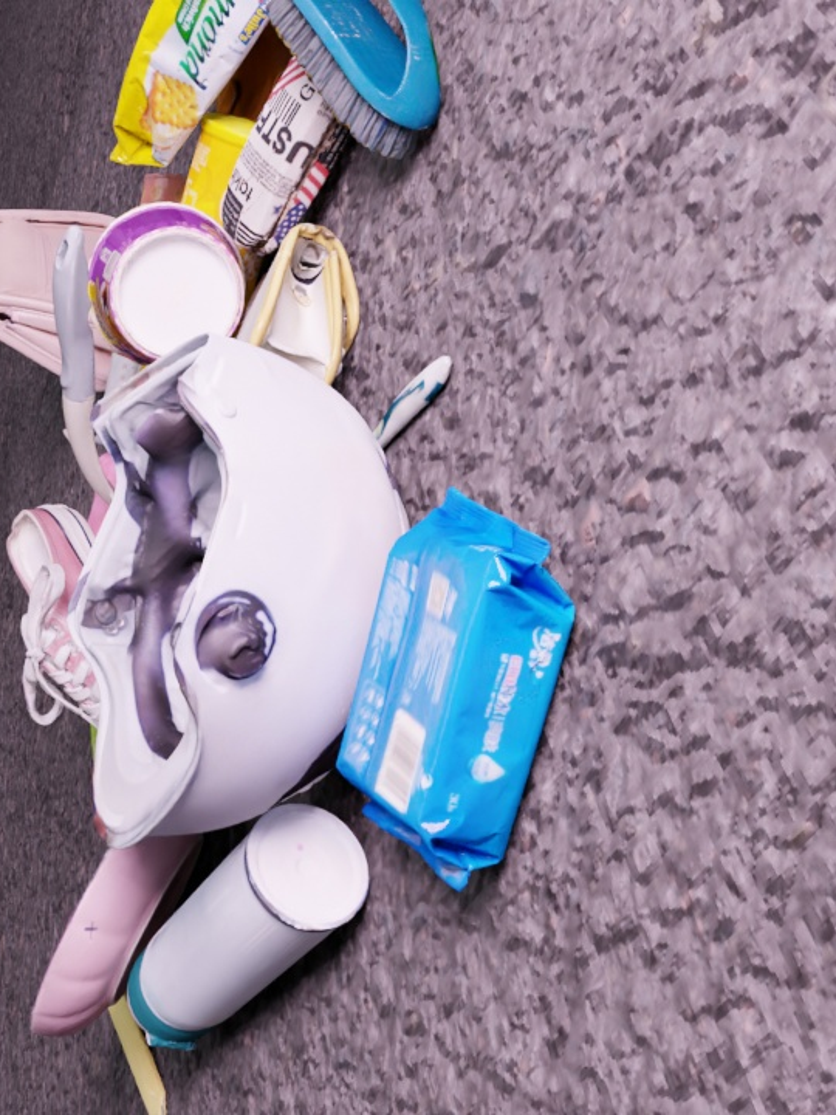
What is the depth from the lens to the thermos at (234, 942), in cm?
79.2
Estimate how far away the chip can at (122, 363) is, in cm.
112.1
